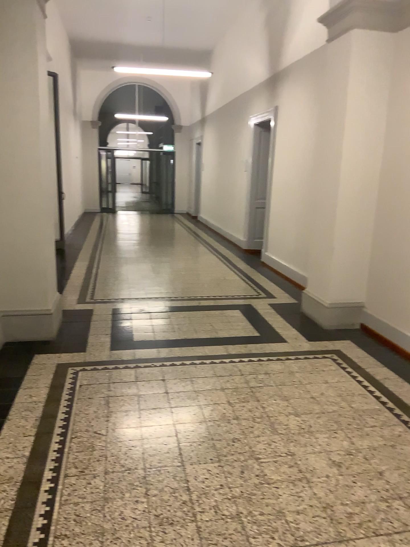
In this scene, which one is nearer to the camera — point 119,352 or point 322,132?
point 119,352

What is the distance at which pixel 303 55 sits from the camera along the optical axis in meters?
4.84

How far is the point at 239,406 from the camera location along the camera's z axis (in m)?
2.98

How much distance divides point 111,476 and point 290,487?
35.2 inches

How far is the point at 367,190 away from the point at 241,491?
3.09 meters

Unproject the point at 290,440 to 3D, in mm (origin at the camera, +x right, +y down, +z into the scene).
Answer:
(499, 999, 2619)

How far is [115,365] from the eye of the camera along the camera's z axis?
11.6 ft

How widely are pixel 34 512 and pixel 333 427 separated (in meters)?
1.72

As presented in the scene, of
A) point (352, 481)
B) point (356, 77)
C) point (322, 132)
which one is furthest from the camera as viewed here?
point (322, 132)

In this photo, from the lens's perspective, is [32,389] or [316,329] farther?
[316,329]

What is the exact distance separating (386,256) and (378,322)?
2.05 ft

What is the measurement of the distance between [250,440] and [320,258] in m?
2.51

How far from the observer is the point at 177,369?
11.5 ft

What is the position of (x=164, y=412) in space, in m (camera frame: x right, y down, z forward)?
(-0.25, 0.92, 2.88)

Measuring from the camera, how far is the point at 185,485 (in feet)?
7.31

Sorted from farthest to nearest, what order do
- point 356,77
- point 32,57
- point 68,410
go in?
point 356,77
point 32,57
point 68,410

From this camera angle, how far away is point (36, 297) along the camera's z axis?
4020mm

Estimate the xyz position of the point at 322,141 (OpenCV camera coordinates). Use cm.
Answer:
(120, -128, 459)

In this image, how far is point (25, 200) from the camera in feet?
12.5

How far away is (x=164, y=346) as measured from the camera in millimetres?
3965

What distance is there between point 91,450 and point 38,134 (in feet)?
8.43

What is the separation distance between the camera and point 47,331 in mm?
4059

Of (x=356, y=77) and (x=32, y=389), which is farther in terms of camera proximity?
(x=356, y=77)
